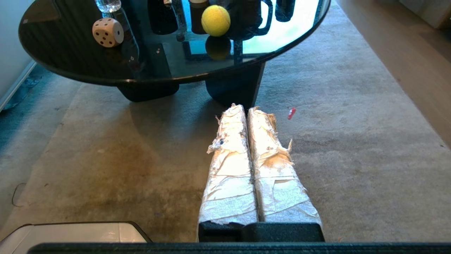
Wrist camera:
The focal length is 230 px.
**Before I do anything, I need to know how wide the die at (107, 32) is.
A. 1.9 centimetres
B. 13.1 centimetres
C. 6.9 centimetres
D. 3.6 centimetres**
C

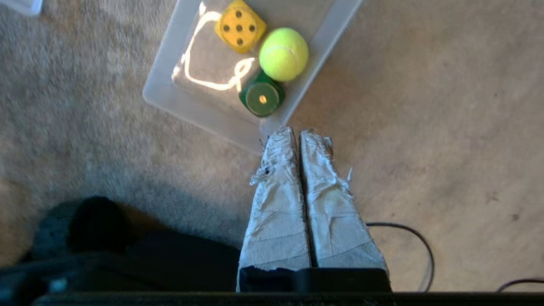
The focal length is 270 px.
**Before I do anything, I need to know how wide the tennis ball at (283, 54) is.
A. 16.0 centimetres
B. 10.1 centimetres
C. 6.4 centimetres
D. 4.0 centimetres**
C

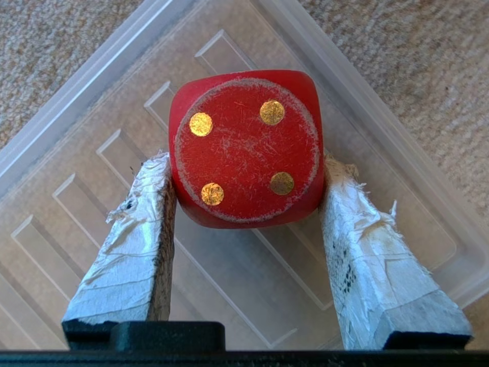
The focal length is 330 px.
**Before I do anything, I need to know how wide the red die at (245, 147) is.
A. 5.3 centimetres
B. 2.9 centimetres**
A

